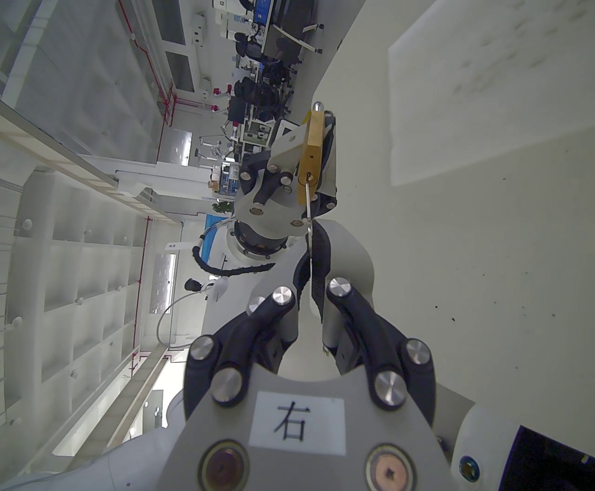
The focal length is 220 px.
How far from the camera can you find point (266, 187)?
0.171 m

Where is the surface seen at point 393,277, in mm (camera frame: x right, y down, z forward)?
(119, 58, 280)

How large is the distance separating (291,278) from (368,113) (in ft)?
1.151

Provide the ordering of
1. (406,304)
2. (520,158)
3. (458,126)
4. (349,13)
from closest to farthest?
(520,158)
(458,126)
(406,304)
(349,13)

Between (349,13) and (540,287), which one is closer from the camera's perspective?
(540,287)

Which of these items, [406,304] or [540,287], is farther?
[406,304]

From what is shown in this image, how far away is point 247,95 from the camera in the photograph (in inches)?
162.00

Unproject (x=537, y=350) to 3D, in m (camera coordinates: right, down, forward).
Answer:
(0.164, 0.083, 0.139)

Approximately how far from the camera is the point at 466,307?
0.628ft

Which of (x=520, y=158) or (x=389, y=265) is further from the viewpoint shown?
(x=389, y=265)

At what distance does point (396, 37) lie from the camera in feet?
0.980

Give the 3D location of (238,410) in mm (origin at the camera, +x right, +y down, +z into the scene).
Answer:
(-15, 45, 53)

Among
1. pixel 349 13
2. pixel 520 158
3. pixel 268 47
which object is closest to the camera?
pixel 520 158

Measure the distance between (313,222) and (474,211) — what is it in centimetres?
16.2

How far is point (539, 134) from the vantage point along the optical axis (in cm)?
14.5

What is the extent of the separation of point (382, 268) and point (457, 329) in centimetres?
11.7

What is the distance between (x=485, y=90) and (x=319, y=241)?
205mm

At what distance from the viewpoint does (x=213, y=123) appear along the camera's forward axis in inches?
227.13

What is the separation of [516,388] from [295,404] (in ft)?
0.653

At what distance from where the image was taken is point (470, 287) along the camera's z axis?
19.0 centimetres

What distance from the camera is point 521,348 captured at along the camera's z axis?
0.489 ft

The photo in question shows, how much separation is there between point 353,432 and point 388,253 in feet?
0.870

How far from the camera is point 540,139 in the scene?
0.473 ft
